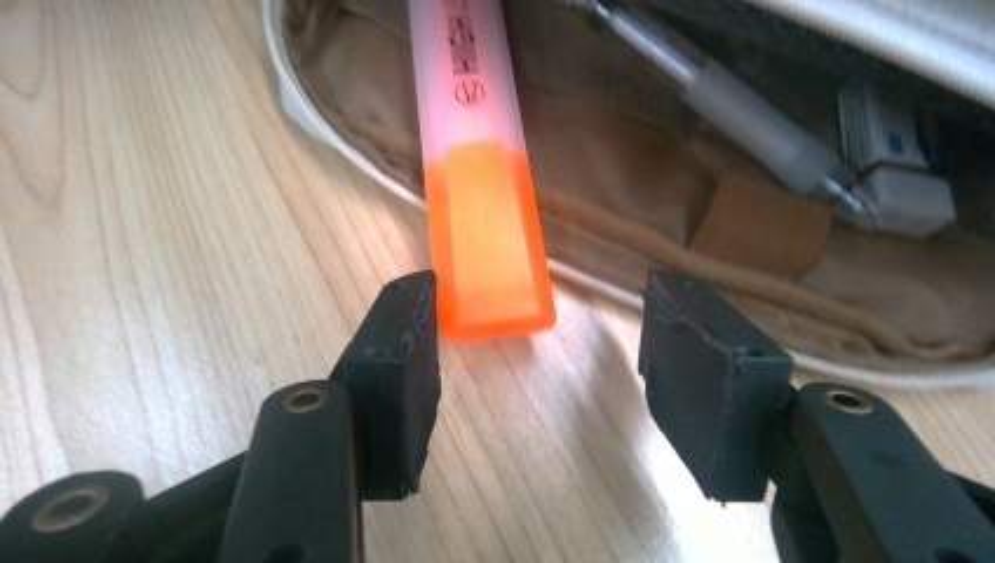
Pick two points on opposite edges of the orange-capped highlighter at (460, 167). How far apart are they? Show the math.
Real size ≈ 2.0 cm
Edges: (424, 172), (527, 160)
Apparent size = sqrt((527 - 424)^2 + (172 - 160)^2) = 104 px
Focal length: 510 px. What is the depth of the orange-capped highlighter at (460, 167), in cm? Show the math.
Depth = focal length * real size / apparent size = 510 * 2.0 / 104 = 9.8 cm
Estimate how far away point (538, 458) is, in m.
0.11
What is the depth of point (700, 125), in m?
0.14
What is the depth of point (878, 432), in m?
0.06
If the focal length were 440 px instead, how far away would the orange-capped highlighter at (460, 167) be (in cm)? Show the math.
Depth = focal length * real size / apparent size = 440 * 2.0 / 104 = 8.5 cm
